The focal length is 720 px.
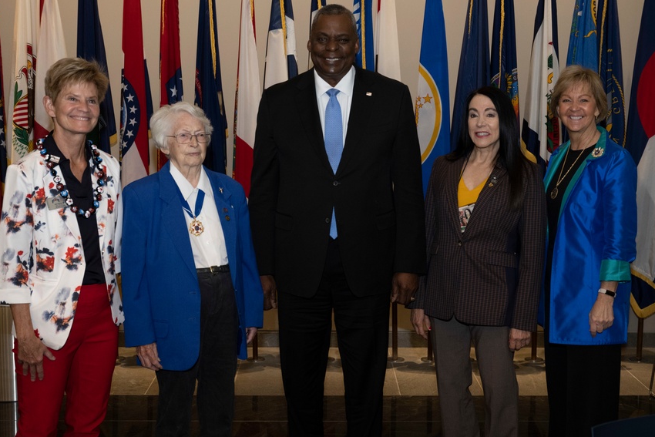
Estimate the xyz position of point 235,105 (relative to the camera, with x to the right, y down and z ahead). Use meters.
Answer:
(-0.60, -0.74, 4.65)

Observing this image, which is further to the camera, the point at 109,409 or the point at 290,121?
the point at 109,409

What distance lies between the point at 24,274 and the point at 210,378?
75cm

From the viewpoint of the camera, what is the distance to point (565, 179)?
2.77 m

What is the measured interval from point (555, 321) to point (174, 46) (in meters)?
3.01

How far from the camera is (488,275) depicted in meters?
2.63

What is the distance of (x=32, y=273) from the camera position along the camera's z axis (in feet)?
7.58

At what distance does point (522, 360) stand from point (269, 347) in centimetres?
178

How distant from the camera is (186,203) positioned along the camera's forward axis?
8.28ft

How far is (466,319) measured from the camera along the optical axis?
8.63 feet

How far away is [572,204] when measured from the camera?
269cm

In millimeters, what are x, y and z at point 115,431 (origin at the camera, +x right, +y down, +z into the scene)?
(-1042, 1047, 3545)

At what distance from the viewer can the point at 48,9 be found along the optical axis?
4.47 m

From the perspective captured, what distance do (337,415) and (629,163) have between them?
78.5 inches

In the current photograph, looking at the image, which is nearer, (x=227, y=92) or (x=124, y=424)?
(x=124, y=424)

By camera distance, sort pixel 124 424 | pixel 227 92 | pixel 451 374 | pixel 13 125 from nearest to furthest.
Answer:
1. pixel 451 374
2. pixel 124 424
3. pixel 13 125
4. pixel 227 92

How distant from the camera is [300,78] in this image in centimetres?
281

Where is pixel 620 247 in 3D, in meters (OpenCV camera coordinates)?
(1.06, 0.11, 2.59)

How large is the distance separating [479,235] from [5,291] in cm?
162

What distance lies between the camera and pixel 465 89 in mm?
4569

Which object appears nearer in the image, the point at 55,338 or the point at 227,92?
the point at 55,338

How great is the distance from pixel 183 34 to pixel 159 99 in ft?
1.73

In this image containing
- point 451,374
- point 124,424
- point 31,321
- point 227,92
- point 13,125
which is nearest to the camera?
point 31,321
